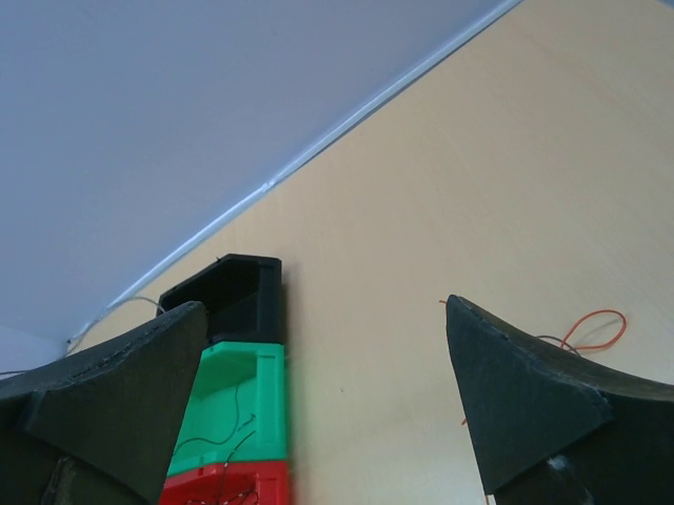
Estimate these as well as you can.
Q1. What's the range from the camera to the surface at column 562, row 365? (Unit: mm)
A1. around 84 millimetres

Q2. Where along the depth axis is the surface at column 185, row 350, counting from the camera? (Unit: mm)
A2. around 129 millimetres

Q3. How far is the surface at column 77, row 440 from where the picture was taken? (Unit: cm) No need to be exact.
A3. around 8 centimetres

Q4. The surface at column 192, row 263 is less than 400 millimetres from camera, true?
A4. no

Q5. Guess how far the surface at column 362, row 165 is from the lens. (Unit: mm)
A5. around 572 millimetres

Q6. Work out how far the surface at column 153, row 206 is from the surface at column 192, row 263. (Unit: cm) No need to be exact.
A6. around 12 centimetres

